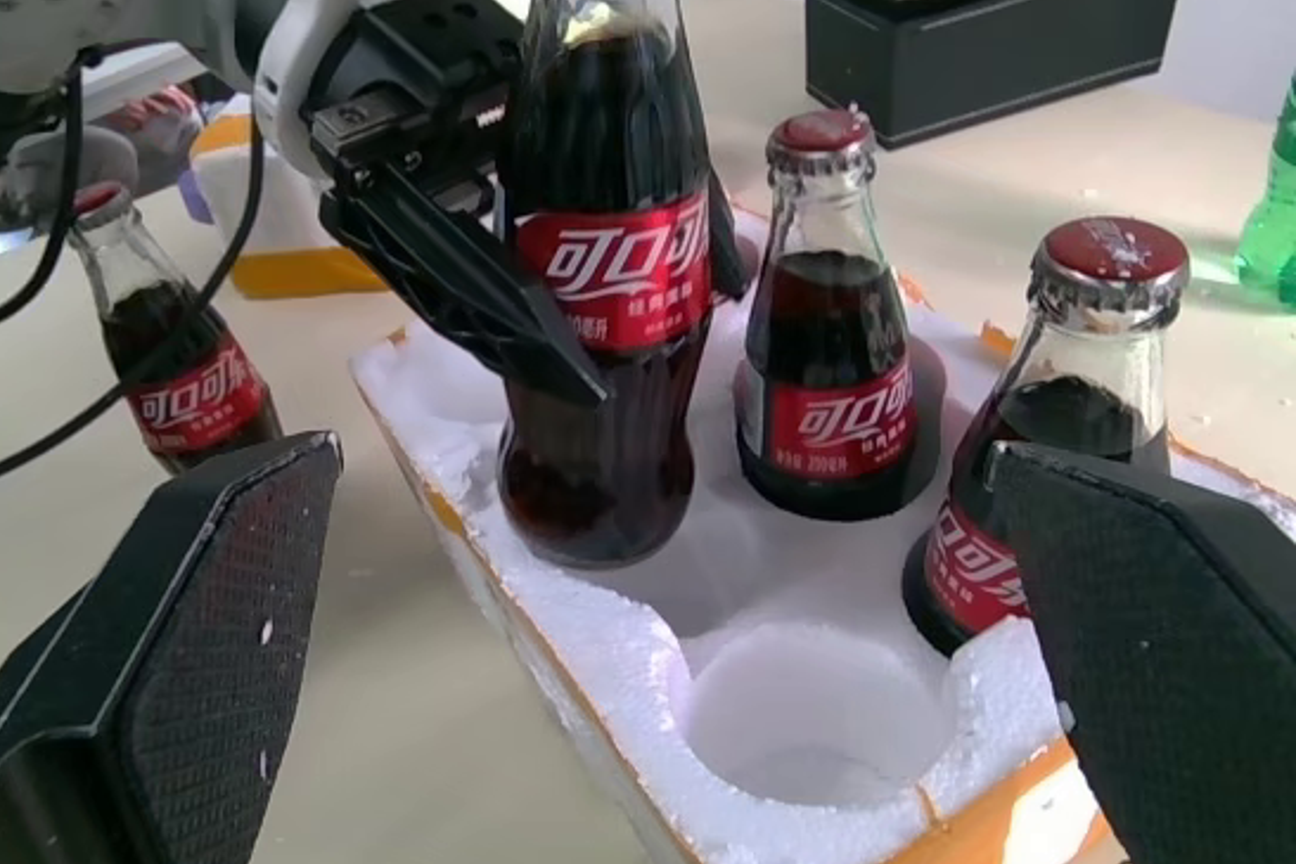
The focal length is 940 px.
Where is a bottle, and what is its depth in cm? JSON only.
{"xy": [602, 169], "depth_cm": 18.7}
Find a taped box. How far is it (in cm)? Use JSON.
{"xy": [851, 836], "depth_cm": 18.5}
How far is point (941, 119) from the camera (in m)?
0.606
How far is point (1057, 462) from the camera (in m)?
0.089
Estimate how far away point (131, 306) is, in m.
0.344
